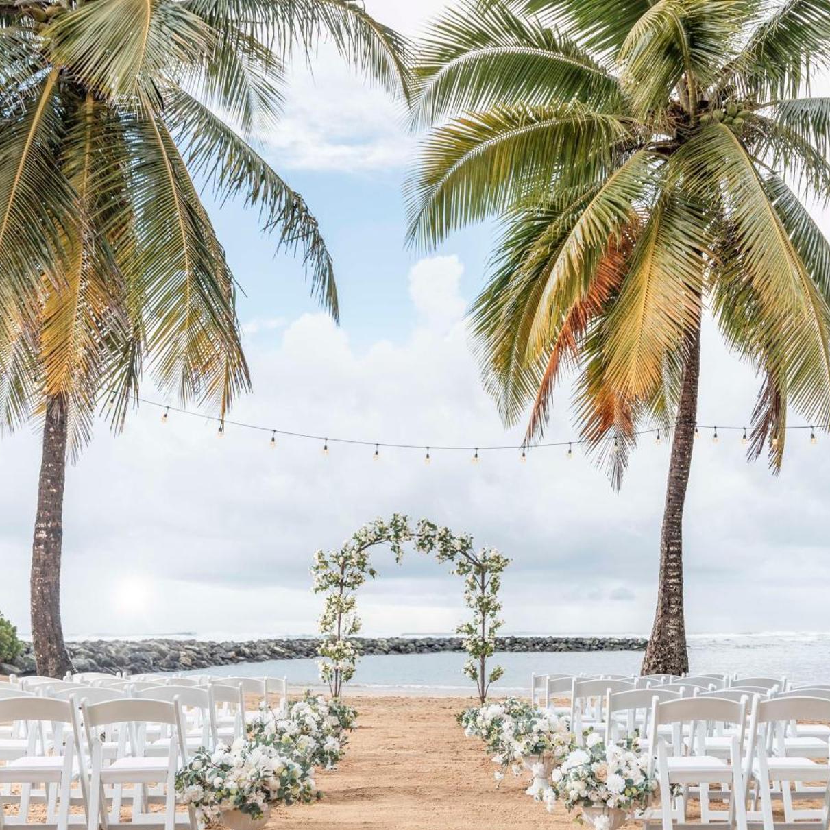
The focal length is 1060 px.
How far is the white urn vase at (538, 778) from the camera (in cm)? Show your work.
Endpoints: (538, 755), (538, 800)
True span ≈ 32.1 cm
Span in the image = 800 - 755 = 45 px
Depth = focal length * true span / span in the image = 1060 * 32.1 / 45 = 756.1 cm
